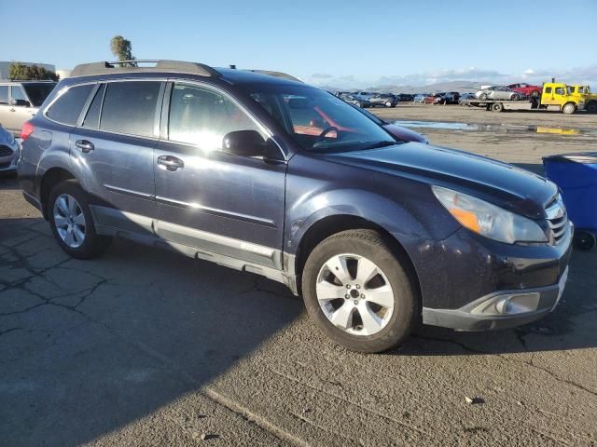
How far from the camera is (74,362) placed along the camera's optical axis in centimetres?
302

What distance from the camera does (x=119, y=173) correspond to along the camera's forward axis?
4.20 m

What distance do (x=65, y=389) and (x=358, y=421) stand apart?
164 cm

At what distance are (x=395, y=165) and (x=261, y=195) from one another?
0.94 m

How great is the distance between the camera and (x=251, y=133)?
11.1 feet

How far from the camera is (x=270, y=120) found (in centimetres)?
353

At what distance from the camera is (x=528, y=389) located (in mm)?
2779

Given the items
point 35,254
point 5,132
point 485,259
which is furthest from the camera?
point 5,132

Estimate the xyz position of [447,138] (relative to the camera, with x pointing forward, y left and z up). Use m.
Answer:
(16.69, -5.08, 2.92)

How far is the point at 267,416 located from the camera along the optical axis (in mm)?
2537

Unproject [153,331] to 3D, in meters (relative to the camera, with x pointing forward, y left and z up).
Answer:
(3.42, 1.02, -0.76)

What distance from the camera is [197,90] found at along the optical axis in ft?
12.7

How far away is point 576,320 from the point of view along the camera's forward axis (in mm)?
3594

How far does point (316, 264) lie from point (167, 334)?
1158 mm

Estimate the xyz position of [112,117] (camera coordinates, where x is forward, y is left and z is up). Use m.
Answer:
(4.39, 1.67, 0.95)

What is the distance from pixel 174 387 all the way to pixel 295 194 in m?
1.41

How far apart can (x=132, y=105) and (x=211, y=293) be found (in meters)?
1.79

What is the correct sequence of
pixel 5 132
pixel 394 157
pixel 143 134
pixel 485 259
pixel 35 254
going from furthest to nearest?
pixel 5 132
pixel 35 254
pixel 143 134
pixel 394 157
pixel 485 259

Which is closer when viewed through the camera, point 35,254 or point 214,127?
point 214,127

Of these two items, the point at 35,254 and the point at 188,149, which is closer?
the point at 188,149

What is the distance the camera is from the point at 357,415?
2547mm

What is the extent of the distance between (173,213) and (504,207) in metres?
2.44
